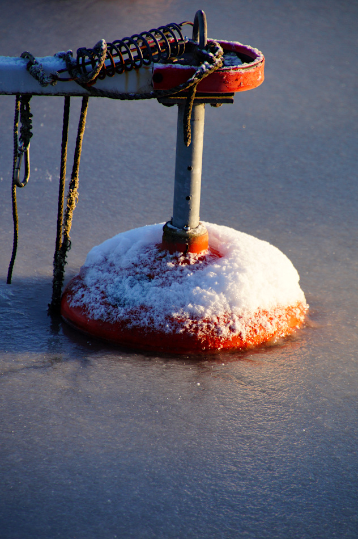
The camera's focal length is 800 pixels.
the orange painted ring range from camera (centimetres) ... 105.1
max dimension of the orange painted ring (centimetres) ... 14.6
